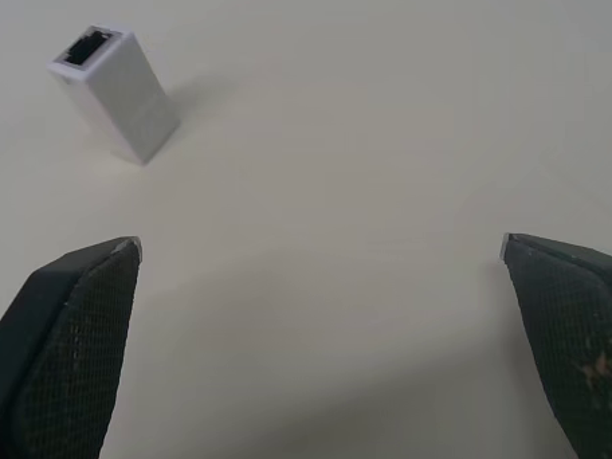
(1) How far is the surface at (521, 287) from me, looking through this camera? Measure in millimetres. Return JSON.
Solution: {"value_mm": 96}
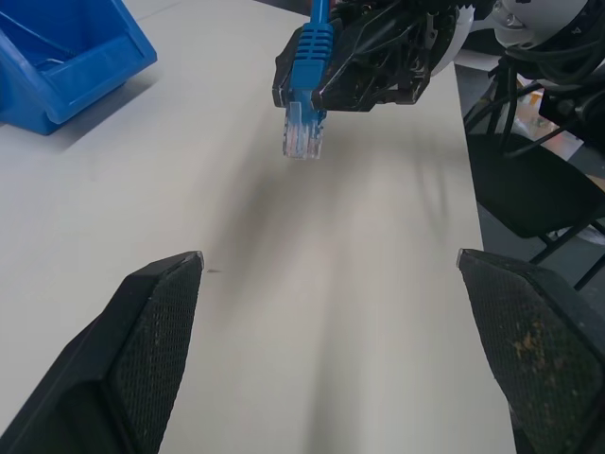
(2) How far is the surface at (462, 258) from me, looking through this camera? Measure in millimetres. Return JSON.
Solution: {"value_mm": 105}
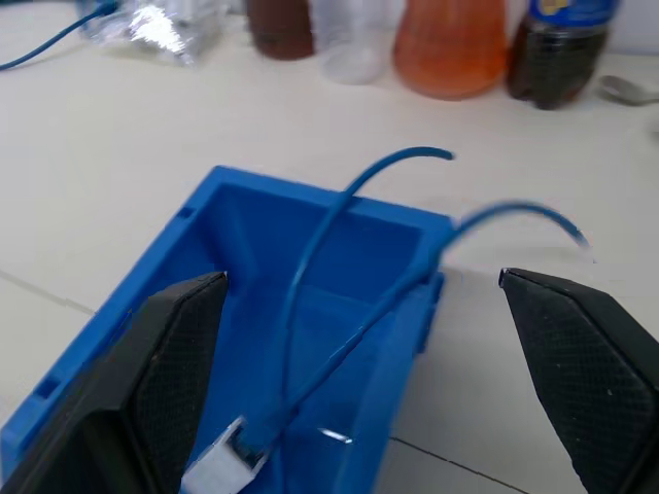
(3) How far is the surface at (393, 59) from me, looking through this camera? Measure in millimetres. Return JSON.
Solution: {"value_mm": 375}
